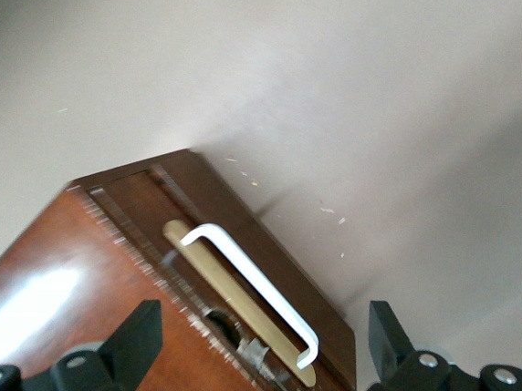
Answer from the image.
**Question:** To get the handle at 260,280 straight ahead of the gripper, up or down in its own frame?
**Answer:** Down.

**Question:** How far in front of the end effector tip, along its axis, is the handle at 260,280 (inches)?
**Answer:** 5.9 in.

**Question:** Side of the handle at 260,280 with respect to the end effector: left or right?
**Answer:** Left.

